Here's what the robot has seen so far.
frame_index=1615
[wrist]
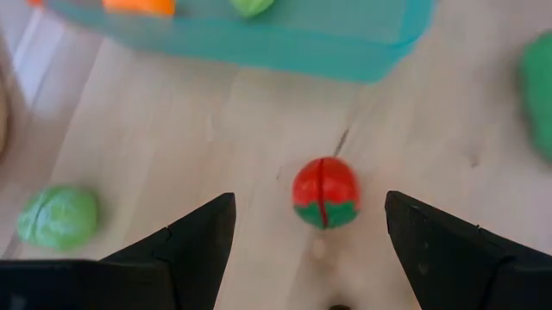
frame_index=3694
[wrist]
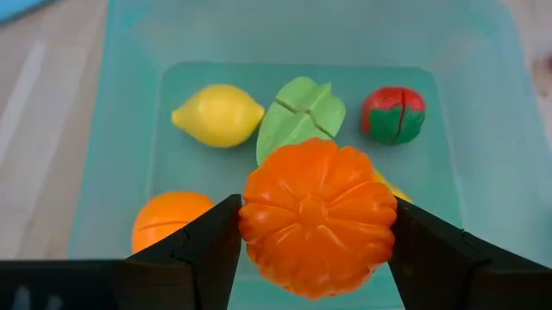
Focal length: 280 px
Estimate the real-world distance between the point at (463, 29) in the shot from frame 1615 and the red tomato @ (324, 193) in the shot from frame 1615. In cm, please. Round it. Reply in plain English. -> Estimated: 16 centimetres.
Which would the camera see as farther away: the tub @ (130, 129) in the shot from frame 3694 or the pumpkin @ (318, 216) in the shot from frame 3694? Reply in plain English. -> the tub
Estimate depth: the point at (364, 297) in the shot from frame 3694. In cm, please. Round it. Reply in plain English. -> The depth is 19 centimetres.
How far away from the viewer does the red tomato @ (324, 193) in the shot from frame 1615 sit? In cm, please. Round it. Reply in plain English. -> Roughly 15 centimetres.
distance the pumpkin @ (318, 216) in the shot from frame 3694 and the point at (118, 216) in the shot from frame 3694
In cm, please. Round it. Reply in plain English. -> approx 16 centimetres
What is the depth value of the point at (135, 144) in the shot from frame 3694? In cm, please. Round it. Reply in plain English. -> Looks like 20 centimetres.
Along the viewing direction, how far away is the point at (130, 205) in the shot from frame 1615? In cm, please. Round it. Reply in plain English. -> The point at (130, 205) in the shot from frame 1615 sits about 21 centimetres away.
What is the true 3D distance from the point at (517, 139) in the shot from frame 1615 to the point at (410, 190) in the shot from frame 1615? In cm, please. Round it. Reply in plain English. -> I get 7 centimetres.
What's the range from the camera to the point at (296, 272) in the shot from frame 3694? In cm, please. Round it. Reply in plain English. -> It's 7 centimetres away.
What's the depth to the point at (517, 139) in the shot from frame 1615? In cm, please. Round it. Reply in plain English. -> Roughly 18 centimetres from the viewpoint.
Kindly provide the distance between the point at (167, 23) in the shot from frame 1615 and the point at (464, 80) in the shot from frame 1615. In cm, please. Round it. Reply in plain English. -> It comes to 21 centimetres.
